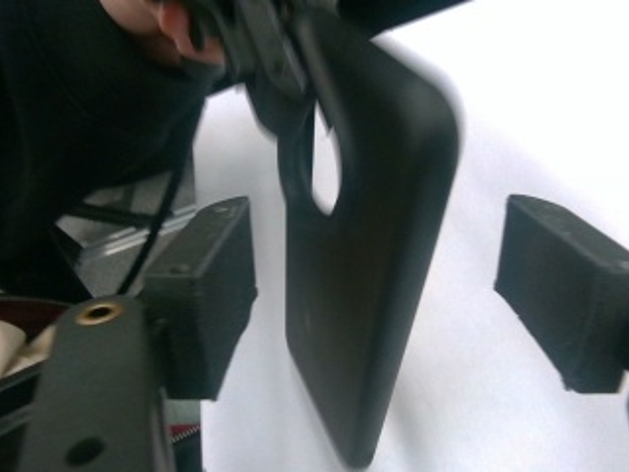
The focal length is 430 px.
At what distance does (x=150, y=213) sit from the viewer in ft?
4.48

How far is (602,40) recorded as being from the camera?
14.51 inches

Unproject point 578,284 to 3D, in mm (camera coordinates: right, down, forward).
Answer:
(49, 9, 75)

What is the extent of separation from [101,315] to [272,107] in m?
0.07

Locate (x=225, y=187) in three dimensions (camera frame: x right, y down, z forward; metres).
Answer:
(-0.081, -0.044, 0.399)

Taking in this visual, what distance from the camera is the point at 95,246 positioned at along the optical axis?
1428mm

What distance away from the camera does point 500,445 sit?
204 mm

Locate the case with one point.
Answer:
(374,244)

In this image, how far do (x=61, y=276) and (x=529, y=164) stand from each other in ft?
1.49

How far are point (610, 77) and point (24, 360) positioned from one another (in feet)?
1.67

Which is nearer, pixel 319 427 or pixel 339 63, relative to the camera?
pixel 339 63

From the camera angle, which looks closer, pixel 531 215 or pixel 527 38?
pixel 531 215

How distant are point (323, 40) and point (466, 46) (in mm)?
371

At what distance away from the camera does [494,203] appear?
295 mm

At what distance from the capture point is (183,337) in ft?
0.26

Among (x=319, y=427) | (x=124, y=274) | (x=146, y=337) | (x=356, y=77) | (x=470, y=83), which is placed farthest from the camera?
(x=124, y=274)

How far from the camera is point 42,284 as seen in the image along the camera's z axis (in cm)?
43.3

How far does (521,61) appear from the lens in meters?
0.38
